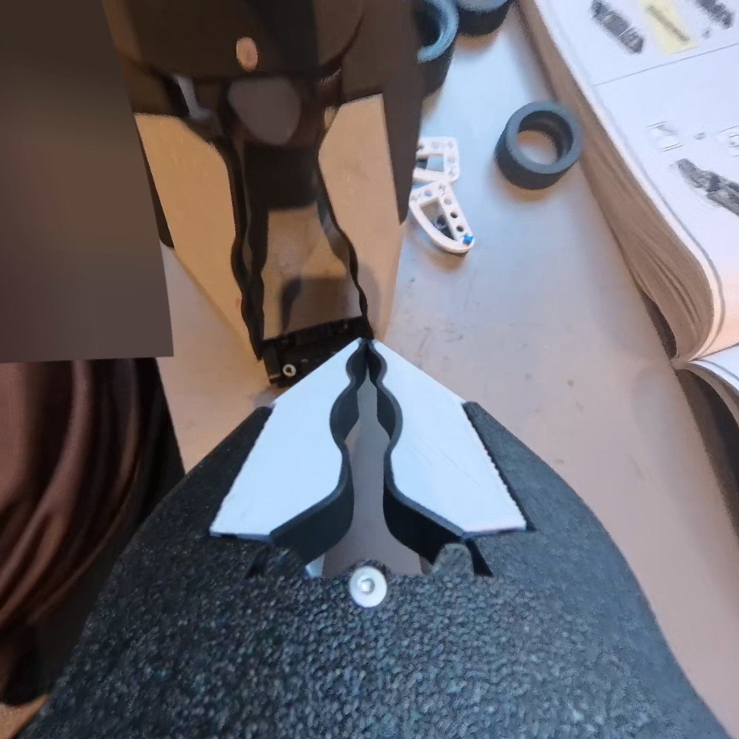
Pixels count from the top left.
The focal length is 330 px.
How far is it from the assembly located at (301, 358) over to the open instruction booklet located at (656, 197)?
Just about 19.3 centimetres.
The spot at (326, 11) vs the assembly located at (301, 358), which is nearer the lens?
The spot at (326, 11), I think.
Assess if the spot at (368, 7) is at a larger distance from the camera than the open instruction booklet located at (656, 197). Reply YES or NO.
NO.
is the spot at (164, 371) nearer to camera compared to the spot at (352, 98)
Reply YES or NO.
NO.
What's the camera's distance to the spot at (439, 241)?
I'd say 17.3 centimetres.
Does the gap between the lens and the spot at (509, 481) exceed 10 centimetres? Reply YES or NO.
NO.
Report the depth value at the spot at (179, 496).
I'd estimate 7.0 centimetres.
